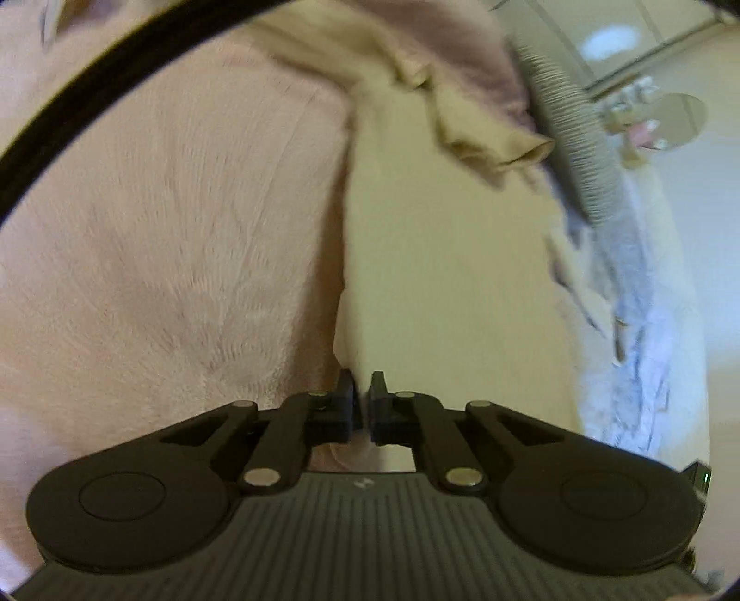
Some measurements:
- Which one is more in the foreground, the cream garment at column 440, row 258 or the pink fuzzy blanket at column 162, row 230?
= pink fuzzy blanket
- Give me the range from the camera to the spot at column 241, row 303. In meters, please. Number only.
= 0.177
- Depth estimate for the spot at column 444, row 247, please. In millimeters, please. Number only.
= 295
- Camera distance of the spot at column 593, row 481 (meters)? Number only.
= 0.051
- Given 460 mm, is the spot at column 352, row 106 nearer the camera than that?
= yes
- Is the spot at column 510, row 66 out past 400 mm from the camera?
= yes
